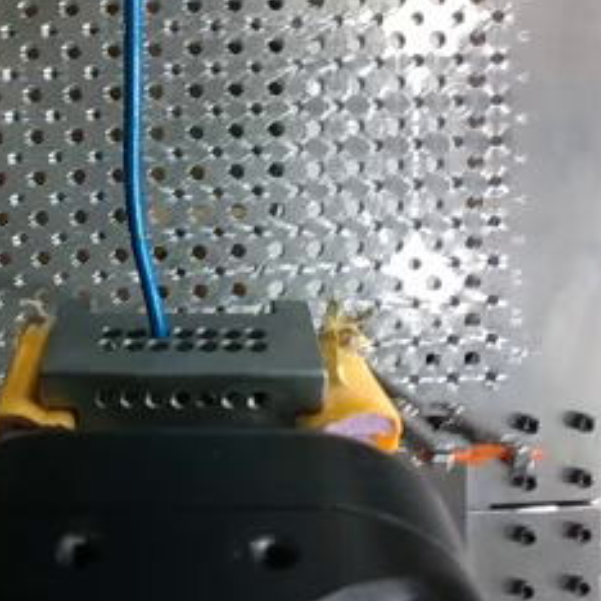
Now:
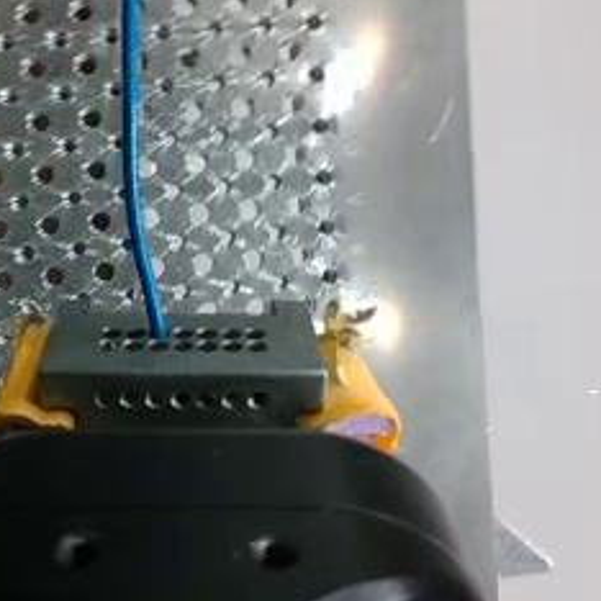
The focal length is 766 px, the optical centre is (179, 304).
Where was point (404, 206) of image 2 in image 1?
[559, 87]
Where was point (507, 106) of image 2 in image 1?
out of view
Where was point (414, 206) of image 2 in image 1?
[567, 87]
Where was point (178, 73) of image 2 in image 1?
out of view
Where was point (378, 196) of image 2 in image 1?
[539, 77]
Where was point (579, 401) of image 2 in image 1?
out of view
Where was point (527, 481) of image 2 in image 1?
out of view
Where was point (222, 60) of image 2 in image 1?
out of view
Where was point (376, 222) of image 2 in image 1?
[535, 98]
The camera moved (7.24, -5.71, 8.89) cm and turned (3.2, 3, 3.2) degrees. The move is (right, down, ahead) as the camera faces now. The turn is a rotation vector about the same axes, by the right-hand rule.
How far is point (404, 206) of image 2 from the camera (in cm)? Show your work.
Match in image 1: (559, 87)
Lens distortion: small
With the camera's turn undone = (559, 87) rotated by (-3.2, -3, -3.2) degrees = (494, 118)
Parallax in x = 494 − 404 = 90 px
Pixels from centre = 494 − 179 = 315 px
Depth = (focal length × move right − pixels from centre × move ahead) / parallax = (766 × 7.24 − 315 × 8.89) / 90 = (5545.84 − 2800.35) / 90 = 2745.49 / 90 = 30.5 cm
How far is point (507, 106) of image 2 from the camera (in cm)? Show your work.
Match in image 1: out of view, so can't triangulate
Estimated depth ≈ 32.5 cm
